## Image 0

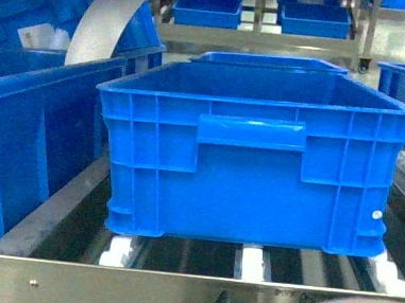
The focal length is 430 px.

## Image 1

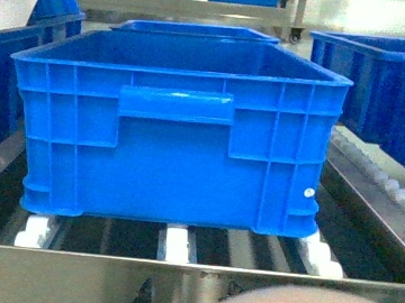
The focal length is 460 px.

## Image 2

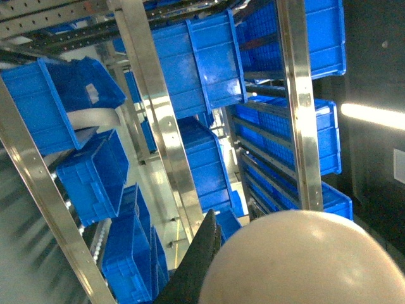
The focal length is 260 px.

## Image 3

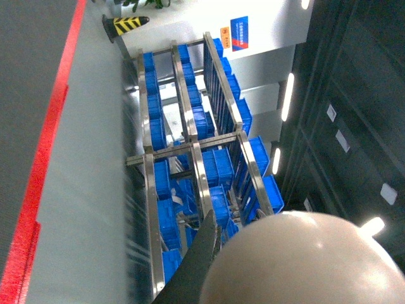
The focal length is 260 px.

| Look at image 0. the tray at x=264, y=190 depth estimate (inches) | 17 |
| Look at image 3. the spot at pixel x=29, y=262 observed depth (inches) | 12 |
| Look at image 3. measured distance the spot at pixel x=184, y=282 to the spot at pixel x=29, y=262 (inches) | 13 |
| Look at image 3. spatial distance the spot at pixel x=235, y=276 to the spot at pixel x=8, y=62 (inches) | 16 |
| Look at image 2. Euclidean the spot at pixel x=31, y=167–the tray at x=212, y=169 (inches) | 28 |
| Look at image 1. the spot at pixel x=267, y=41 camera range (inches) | 33 |
